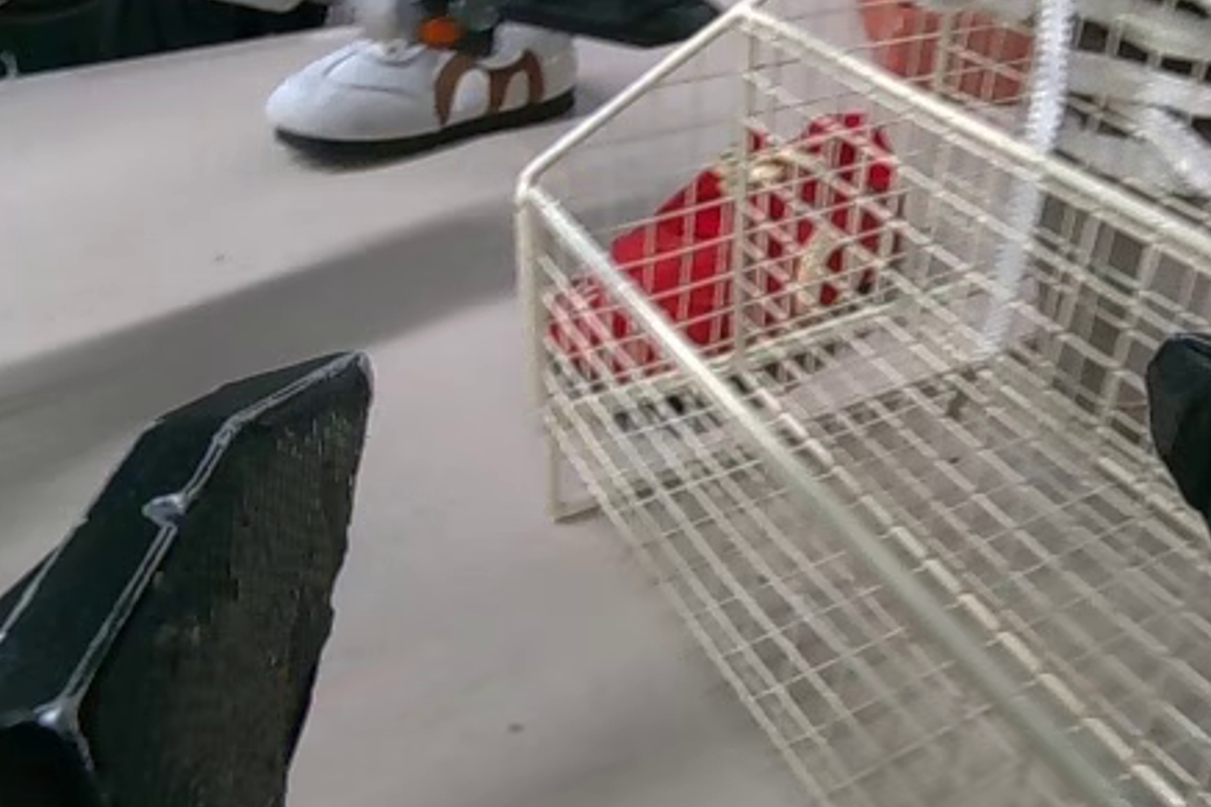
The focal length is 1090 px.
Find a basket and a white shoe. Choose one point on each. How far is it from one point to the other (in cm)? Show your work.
Basket: pixel (871, 453), depth ≈ 33.0 cm
White shoe: pixel (383, 95), depth ≈ 49.6 cm
Gap in the image plane ≈ 23.6 cm
Depth gap = 49.6 − 33.0 = 16.6 cm
Total distance = √(gap in the image plane² + depth gap²) = √(23.6² + 16.6²) = 28.9 cm
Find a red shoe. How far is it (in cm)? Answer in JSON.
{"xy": [791, 273], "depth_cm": 33.3}
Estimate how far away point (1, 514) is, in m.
0.305
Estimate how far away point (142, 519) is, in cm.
6.6
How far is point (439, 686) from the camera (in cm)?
26.0
